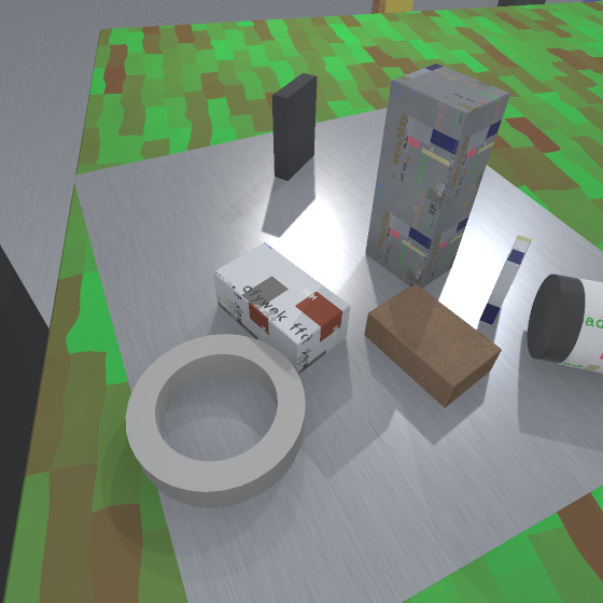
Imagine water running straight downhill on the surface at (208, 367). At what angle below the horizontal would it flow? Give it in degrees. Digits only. 90
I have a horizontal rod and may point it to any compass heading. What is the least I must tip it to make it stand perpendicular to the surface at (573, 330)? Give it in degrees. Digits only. 35
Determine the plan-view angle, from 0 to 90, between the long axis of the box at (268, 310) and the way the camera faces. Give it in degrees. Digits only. 44
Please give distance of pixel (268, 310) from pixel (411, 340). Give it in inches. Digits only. 4
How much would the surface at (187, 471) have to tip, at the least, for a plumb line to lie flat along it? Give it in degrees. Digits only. 90
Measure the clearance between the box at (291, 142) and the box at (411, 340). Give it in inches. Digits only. 8
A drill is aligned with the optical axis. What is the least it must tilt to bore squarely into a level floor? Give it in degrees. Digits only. 43
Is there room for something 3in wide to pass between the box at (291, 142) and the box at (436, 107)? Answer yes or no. yes
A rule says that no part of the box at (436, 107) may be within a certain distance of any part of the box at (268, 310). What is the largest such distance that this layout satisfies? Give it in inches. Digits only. 3
